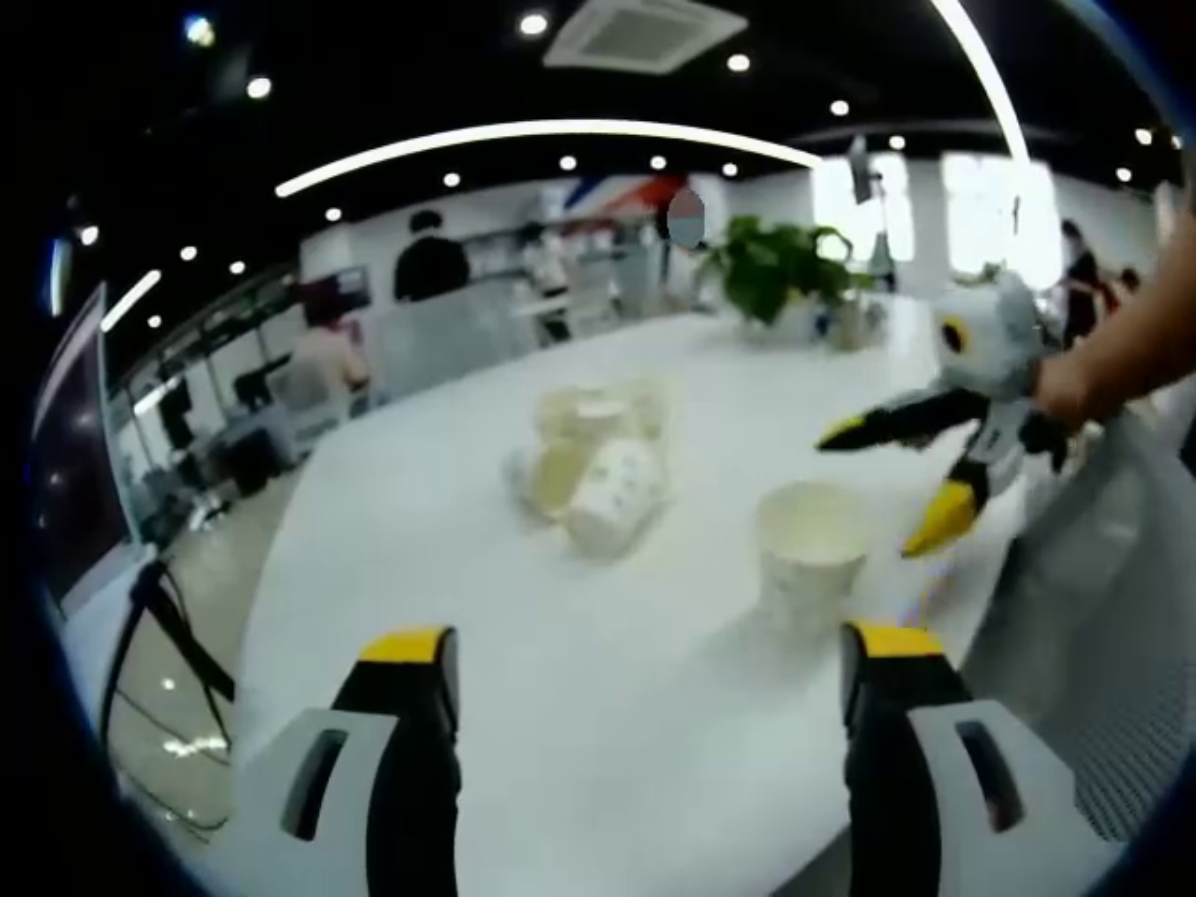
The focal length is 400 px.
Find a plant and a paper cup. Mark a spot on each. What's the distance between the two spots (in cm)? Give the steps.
Plant: pixel (770, 266), depth: about 69.8 cm
Paper cup: pixel (621, 490), depth: about 30.9 cm
Gap across the image: about 49.5 cm
Depth gap = 69.8 - 30.9 = 38.9 cm
Straight-line distance = sqrt(gap across the image^2 + depth gap^2) = sqrt(49.5^2 + 38.9^2) = 63.0 cm
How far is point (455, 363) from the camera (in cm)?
105.2
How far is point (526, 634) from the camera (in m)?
0.25
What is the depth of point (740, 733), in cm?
17.0
